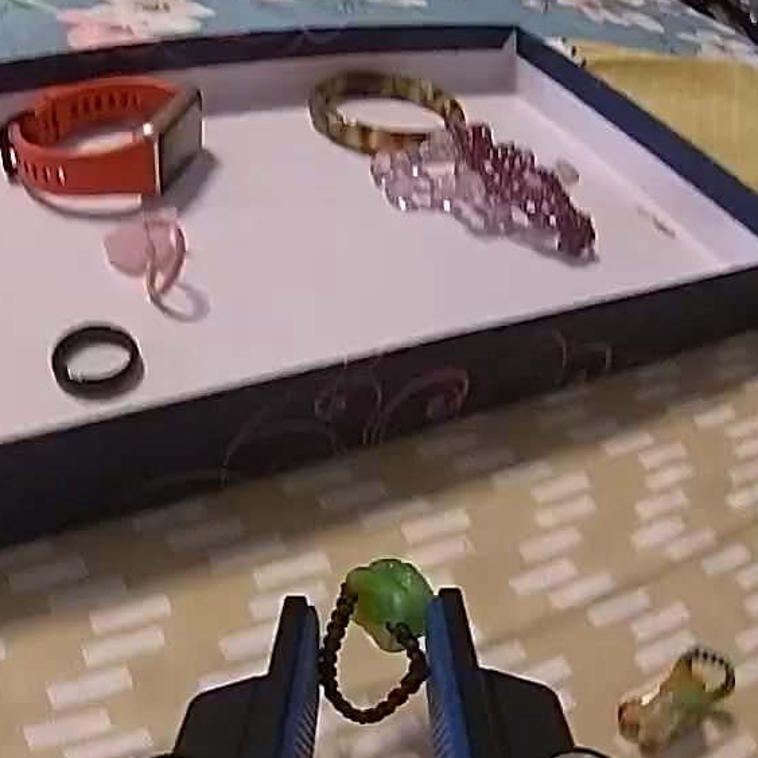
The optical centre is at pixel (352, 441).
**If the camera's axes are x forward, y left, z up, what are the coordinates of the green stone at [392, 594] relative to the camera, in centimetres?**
(12.7, -0.4, -2.9)

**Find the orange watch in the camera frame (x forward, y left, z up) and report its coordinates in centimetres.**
(28.4, 9.4, 11.1)

